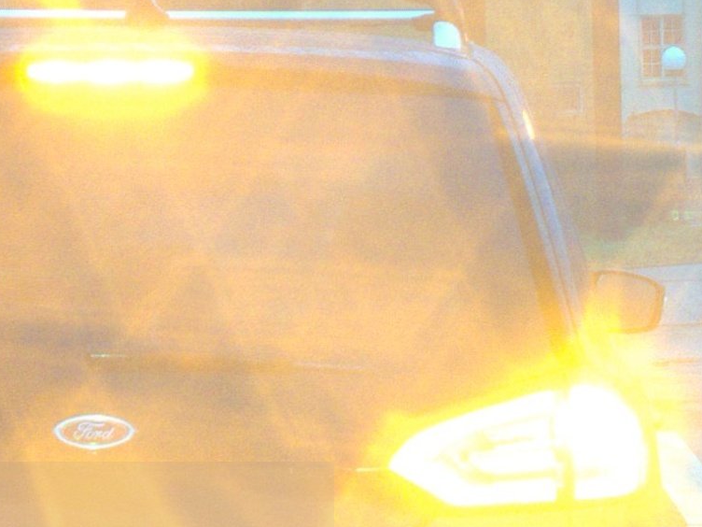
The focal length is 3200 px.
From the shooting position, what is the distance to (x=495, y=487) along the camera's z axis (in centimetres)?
481

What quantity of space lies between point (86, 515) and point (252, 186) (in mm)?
541

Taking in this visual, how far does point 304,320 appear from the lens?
15.6 feet

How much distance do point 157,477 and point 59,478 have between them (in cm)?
15

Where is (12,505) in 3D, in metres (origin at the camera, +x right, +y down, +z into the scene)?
(-0.50, 0.35, 4.74)

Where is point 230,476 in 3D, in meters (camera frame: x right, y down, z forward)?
(-0.18, 0.31, 4.77)

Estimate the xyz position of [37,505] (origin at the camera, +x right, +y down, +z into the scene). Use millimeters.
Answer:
(-461, 353, 4739)

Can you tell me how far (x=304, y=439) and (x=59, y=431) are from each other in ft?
1.21

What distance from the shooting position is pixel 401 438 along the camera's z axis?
4.73 meters

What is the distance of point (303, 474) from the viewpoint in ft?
15.4

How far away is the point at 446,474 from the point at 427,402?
0.44 feet

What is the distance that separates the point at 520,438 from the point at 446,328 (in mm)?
199

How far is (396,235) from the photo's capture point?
4.82 meters

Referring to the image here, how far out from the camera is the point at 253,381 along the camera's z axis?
478 centimetres

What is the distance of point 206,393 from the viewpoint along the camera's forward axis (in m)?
4.76

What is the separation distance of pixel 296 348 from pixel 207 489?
9.7 inches

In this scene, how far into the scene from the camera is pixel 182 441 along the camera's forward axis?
477 centimetres

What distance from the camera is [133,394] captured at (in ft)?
15.7
